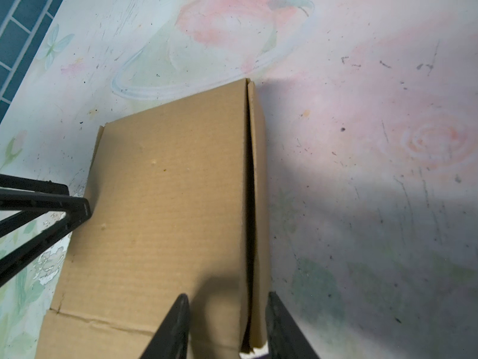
The side offset from the fingertips to the box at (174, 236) works out to 28 millimeters to the left.
Along the tool axis, the box sits beyond the tool tip by 35 millimeters.
In the tool frame, the box's up/down displacement from the approach line is 9 millimeters up.
